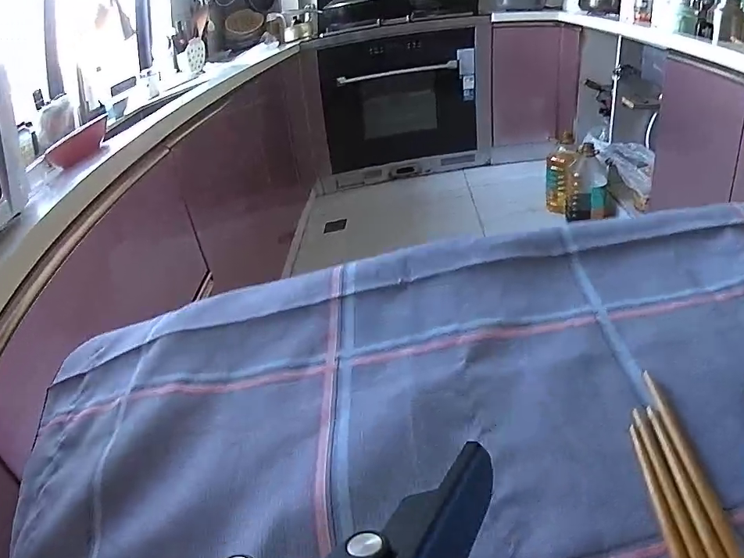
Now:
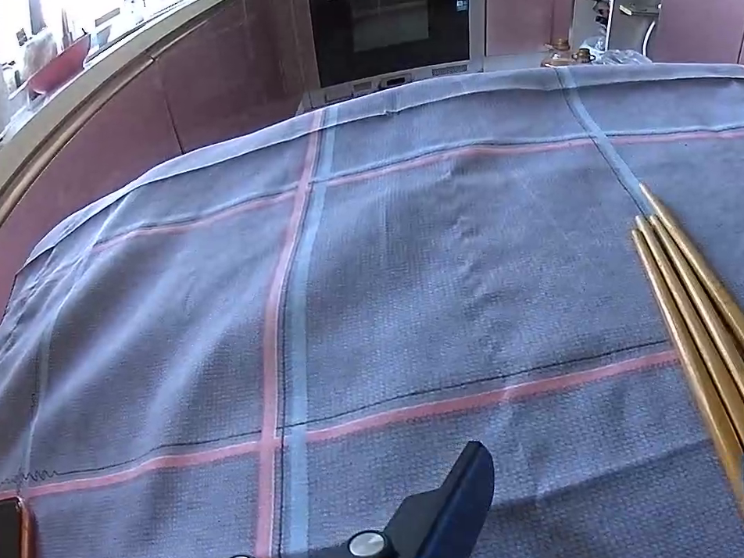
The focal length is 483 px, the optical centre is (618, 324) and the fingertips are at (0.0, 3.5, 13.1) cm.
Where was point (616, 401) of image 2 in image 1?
out of view
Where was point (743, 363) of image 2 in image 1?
[720, 550]
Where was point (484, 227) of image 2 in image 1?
[499, 423]
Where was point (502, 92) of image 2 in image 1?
[507, 261]
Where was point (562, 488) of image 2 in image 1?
out of view
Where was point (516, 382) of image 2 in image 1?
out of view
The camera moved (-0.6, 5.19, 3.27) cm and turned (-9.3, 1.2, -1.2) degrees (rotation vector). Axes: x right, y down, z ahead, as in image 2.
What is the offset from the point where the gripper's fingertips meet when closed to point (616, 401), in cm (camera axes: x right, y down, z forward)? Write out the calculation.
In image 1: out of view, so can't triangulate
Depth ≈ 15.1 cm
Right of the camera = (x − centre x) × depth / focal length = (616 − 618) × 15.1 / 483 = -0.1 cm
Down from the camera = (y − centre y) × depth / focal length = (401 − 324) × 15.1 / 483 = 2.4 cm
From the fingertips = (right, down, depth) − fingertips = (-0.1, 2.4, 15.1) − (0.0, 3.5, 13.1) = (-0.1, -1.1, 2.0) cm
Between the fingers? no
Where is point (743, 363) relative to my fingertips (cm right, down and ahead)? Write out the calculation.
In image 1: (720, 550)
Lens distortion: too large to triangulate
Depth ≈ 16.4 cm
Right of the camera = (x − centre x) × depth / focal length = (743 − 618) × 16.4 / 483 = 4.2 cm
Down from the camera = (y − centre y) × depth / focal length = (363 − 324) × 16.4 / 483 = 1.3 cm
From the fingertips = (right, down, depth) − fingertips = (4.2, 1.3, 16.4) − (0.0, 3.5, 13.1) = (4.2, -2.2, 3.3) cm
Between the fingers? no
